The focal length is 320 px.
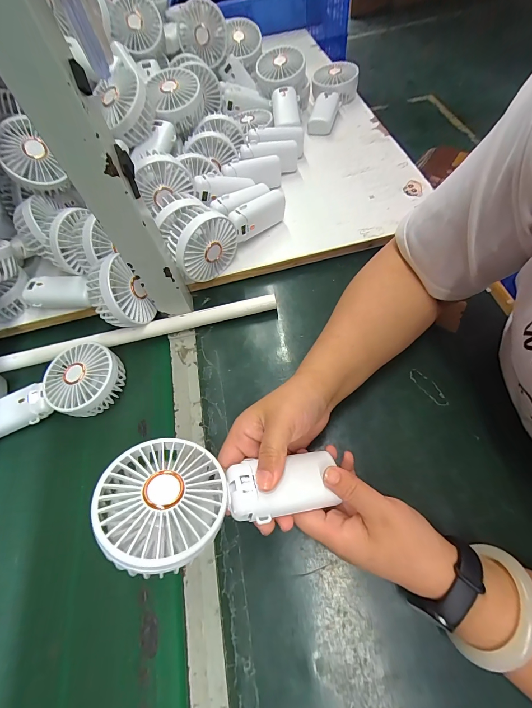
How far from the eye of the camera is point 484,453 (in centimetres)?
31.5

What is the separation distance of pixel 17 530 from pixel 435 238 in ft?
1.712

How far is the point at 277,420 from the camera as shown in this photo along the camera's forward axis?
0.252 metres

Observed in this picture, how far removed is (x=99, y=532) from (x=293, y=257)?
37.2 cm

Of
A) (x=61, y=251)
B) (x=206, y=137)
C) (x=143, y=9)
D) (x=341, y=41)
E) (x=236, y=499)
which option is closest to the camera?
(x=236, y=499)

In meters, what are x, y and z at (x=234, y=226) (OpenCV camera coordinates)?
(-0.040, -0.162, 0.402)

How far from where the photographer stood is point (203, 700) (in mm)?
252

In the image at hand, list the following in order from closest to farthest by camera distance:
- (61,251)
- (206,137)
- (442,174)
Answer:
(61,251) < (206,137) < (442,174)

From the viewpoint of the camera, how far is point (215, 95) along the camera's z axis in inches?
21.91

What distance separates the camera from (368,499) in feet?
0.785

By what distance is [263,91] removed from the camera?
58.1 cm

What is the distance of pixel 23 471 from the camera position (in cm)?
36.7

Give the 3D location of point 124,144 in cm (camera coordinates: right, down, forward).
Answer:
(-18.8, -27.9, 42.0)

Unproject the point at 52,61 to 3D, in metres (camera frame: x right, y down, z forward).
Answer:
(-0.129, -0.177, 0.191)

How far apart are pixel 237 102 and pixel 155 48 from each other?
154mm

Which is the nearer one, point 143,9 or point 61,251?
point 61,251

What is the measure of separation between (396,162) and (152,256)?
0.436 m

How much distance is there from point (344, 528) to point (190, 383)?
237mm

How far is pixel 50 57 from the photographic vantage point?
189mm

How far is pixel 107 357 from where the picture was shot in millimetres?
377

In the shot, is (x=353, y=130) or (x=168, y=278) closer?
(x=168, y=278)

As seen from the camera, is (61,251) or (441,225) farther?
(61,251)

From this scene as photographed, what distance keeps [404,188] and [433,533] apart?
18.32 inches
